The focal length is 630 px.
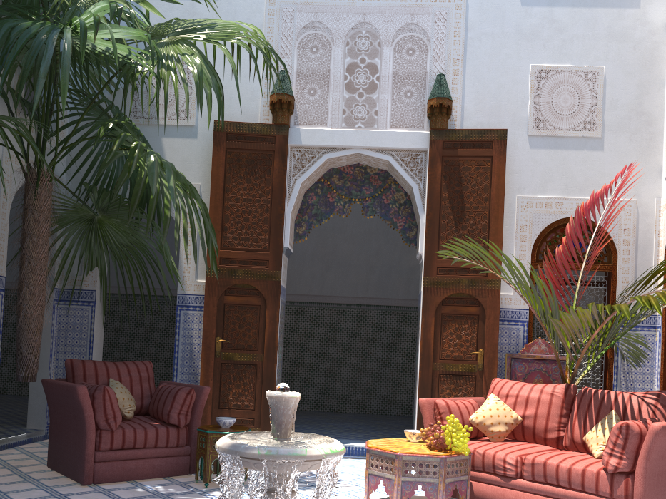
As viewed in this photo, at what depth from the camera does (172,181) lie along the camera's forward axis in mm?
3515

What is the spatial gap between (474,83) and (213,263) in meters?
2.52

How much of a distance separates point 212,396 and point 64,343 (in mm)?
1277

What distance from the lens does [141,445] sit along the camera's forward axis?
3389 mm

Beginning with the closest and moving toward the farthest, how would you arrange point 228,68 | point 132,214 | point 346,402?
point 132,214, point 228,68, point 346,402

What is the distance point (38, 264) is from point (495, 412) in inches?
110

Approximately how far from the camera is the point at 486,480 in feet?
10.3

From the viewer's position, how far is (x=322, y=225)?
776cm

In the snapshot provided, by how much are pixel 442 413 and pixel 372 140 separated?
7.83 feet

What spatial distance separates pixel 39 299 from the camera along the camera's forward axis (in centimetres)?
373

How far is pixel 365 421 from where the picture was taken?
6439mm

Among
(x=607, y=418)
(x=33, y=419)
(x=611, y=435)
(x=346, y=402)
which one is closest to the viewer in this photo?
(x=611, y=435)

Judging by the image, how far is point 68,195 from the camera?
5.09 m

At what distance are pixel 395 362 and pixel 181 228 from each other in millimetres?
3467

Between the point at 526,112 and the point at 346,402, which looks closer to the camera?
the point at 526,112

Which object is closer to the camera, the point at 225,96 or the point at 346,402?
the point at 225,96

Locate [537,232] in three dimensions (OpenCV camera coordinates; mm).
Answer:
(1560, -128, 4818)

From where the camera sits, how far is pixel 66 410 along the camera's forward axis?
11.1 ft

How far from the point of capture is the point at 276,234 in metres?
4.86

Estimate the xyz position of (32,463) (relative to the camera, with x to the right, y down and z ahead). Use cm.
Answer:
(-187, 132, 374)

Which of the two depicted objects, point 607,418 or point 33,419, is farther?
point 33,419

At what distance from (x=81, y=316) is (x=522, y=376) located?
11.3 ft

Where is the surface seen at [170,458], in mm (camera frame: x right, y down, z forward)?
(-939, 1205, 3492)
